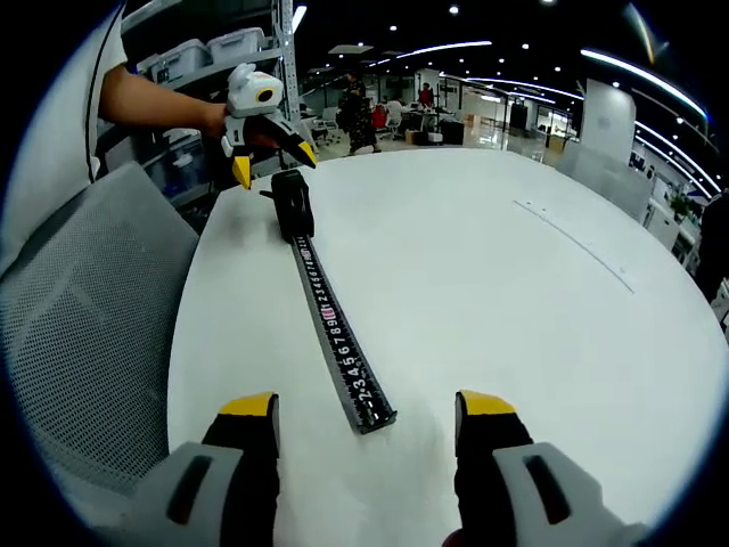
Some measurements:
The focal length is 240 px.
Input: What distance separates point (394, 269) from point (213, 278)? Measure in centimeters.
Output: 22.4 centimeters
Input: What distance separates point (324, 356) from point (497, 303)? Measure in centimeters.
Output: 16.7 centimeters
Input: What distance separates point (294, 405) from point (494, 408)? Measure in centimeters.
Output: 13.1 centimeters
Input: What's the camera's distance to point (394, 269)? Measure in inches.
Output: 10.0 inches
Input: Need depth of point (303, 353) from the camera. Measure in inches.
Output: 7.2 inches
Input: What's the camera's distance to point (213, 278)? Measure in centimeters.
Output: 26.0 centimeters
